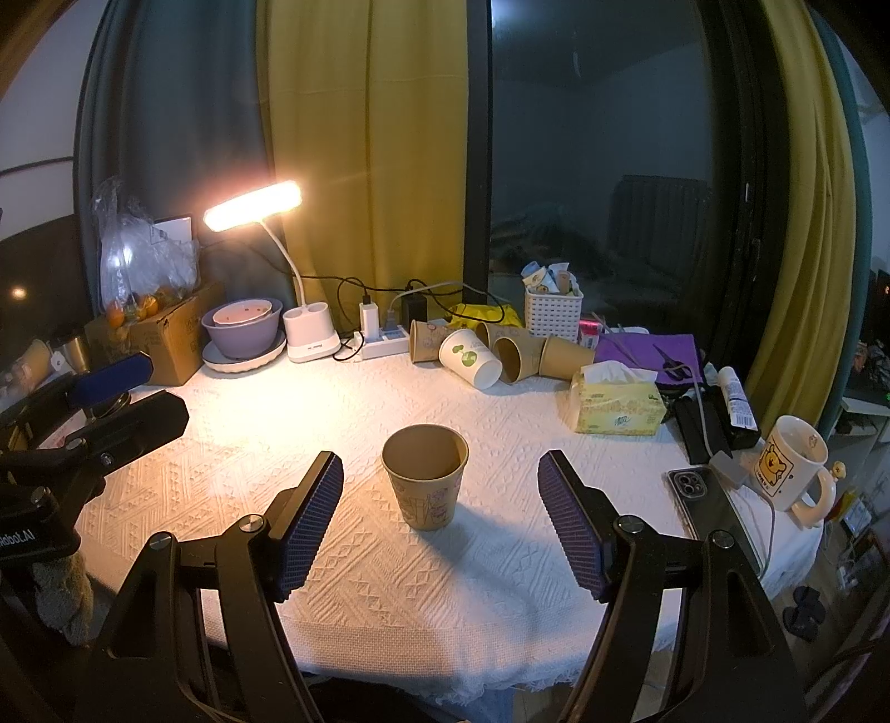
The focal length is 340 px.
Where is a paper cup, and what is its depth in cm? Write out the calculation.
Location: (465, 355)
Endpoints: (448, 336), (491, 385)
Size in pixels = √((491 - 448)² + (385 - 336)²) = 65 px
Physical size ≈ 9.8 cm
Depth = focal length × physical size / size in pixels = 340 × 9.8 / 65 = 51.3 cm
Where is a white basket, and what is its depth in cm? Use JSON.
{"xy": [551, 315], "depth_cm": 56.3}
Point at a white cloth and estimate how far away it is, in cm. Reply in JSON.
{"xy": [465, 608], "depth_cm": 22.0}
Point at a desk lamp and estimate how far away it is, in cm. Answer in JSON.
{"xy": [310, 332], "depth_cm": 60.5}
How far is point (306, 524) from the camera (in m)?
0.079
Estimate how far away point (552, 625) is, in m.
0.199
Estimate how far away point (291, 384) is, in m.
0.512
